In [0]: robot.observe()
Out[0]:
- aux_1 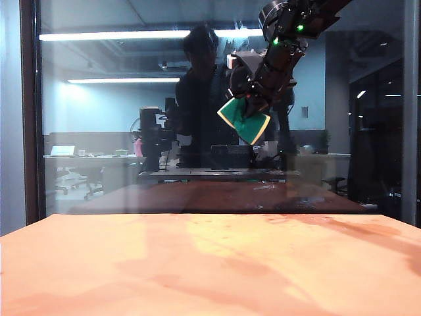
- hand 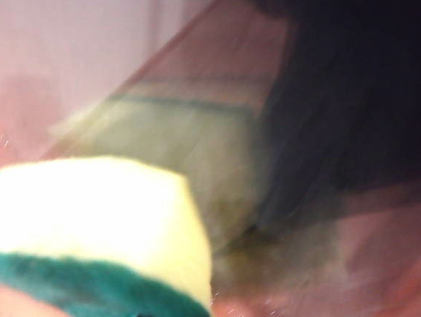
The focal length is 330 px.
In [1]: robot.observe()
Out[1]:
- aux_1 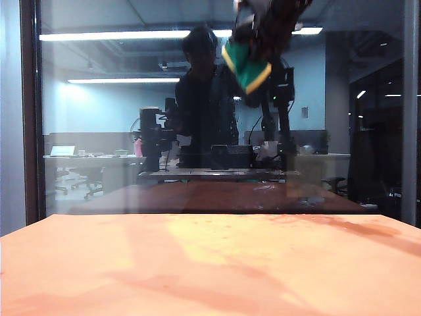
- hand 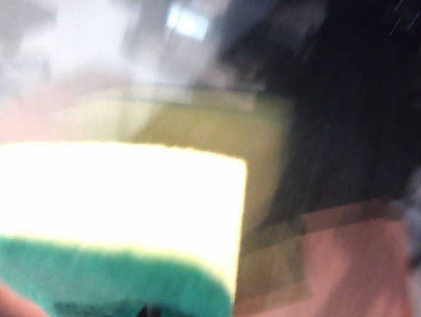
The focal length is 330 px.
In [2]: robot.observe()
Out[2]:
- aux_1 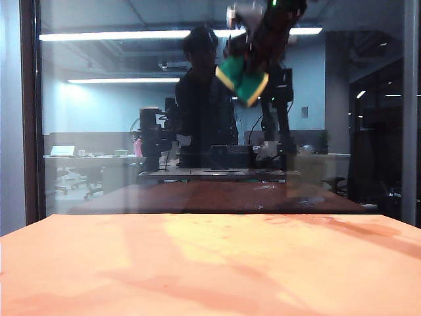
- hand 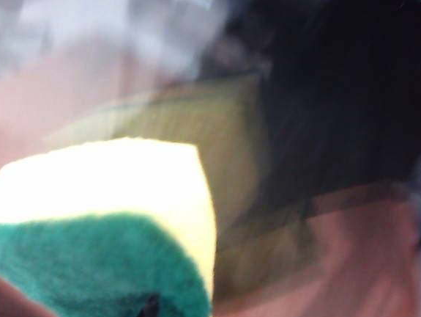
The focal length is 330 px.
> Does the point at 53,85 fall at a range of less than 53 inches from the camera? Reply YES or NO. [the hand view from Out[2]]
YES
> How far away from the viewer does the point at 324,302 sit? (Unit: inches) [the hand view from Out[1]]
The camera is 19.0 inches from the point at 324,302.
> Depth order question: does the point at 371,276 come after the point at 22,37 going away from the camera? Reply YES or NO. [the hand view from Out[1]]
NO
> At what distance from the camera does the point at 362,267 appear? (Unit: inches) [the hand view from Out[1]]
21.3 inches from the camera.
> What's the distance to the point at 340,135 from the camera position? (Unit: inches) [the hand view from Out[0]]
17.8 inches, roughly.
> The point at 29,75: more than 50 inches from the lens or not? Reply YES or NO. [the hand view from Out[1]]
NO
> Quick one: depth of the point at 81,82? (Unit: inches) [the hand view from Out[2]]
Close to 24.0 inches.
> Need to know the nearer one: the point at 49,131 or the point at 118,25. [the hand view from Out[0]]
The point at 49,131.
